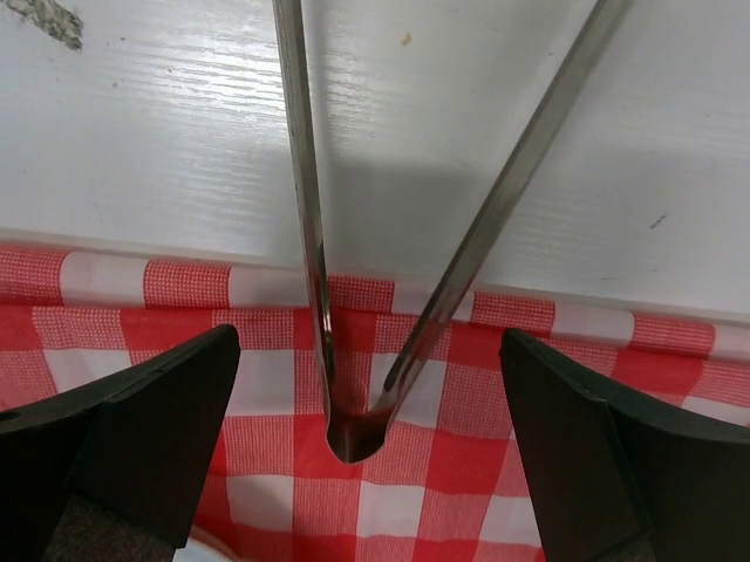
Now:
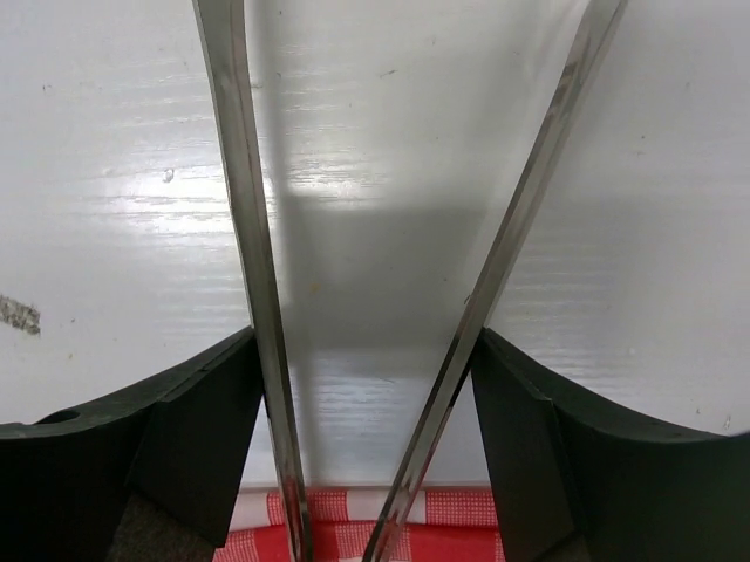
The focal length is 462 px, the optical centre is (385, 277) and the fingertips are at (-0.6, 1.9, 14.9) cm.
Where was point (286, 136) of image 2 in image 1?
out of view
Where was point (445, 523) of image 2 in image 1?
[490, 325]
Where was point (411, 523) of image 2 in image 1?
[455, 321]
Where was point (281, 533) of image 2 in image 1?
[311, 322]
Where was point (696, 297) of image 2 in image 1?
out of view
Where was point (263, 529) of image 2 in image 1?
[300, 311]
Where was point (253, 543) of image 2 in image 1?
[292, 322]
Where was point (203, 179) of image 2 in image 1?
out of view
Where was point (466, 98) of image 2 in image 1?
out of view
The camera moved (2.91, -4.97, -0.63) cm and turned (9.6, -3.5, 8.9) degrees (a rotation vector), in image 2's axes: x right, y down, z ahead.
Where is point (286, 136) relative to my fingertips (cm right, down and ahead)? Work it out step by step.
Same point in image 1: out of view, so can't triangulate
Depth ≈ 13.8 cm
Right of the camera = (x - centre x) × depth / focal length = (286 - 385) × 13.8 / 462 = -3.0 cm
Down from the camera = (y - centre y) × depth / focal length = (136 - 277) × 13.8 / 462 = -4.2 cm
Offset = (right, down, depth) - fingertips = (-3.0, -4.2, 13.8) - (-0.6, 1.9, 14.9) = (-2.4, -6.1, -1.1) cm
Between the fingers? no
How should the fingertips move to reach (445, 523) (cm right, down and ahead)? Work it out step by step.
Same point in image 1: (490, 325)
Lens distortion: small
Without the rotation = (490, 325) rotated by (-9.6, 3.5, -8.9) degrees = (536, 386)
Parallax in y = 386 - 523 = -137 px
Pixels from centre = 386 - 277 = 109 px
Depth = (focal length × move down - pixels from centre × move ahead) / parallax = (462 × (-4.97) - 109 × (-0.63)) / (-137) = (-2296.14 - (-68.67)) / (-137) = -2227.47 / (-137) = 16.3 cm
Right of the camera = (x - centre x) × depth / focal length = (445 - 385) × 16.3 / 462 = 2.1 cm
Down from the camera = (y - centre y) × depth / focal length = (523 - 277) × 16.3 / 462 = 8.7 cm
Offset = (right, down, depth) - fingertips = (2.1, 8.7, 16.3) - (-0.6, 1.9, 14.9) = (2.7, 6.8, 1.4) cm
Between the fingers? no
